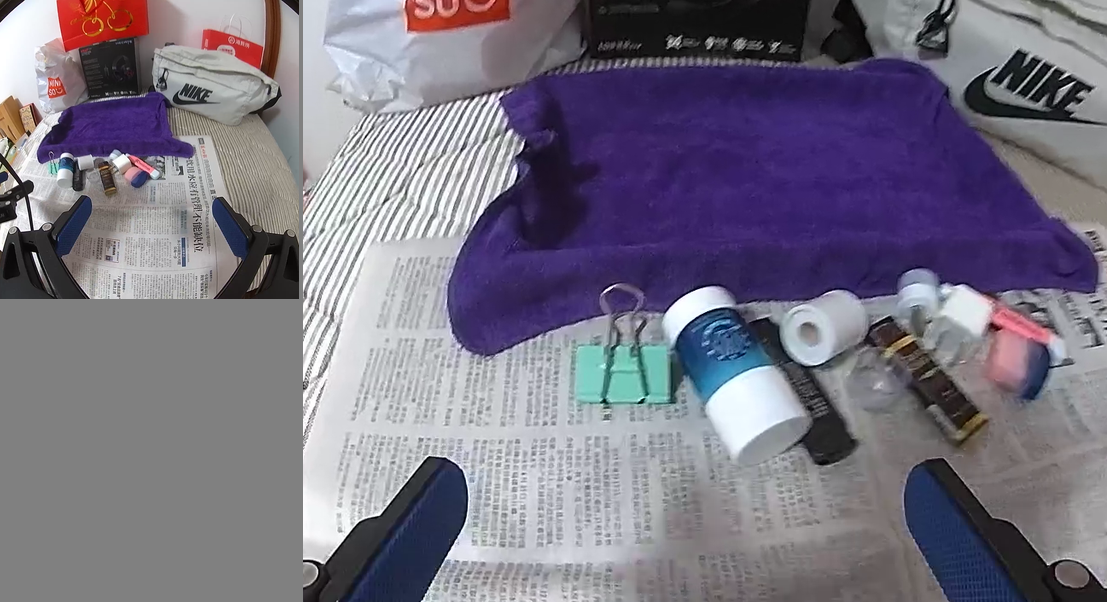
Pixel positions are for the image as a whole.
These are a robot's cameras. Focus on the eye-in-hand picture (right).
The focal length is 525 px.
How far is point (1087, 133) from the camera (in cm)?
35.2
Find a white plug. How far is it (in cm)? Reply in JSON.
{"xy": [958, 316], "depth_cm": 24.3}
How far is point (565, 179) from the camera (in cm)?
33.0
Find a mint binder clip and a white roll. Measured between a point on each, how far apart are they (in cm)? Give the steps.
Mint binder clip: at (624, 370), depth ≈ 23.3 cm
White roll: at (823, 320), depth ≈ 23.2 cm
Difference in the image plane ≈ 9.2 cm
Depth difference = 23.3 - 23.2 = 0.1 cm
Straight-line distance = √(difference in the image plane² + depth difference²) = √(9.2² + 0.1²) = 9.2 cm
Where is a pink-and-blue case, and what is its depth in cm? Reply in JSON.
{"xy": [1019, 358], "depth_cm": 23.5}
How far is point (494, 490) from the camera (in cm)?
20.4
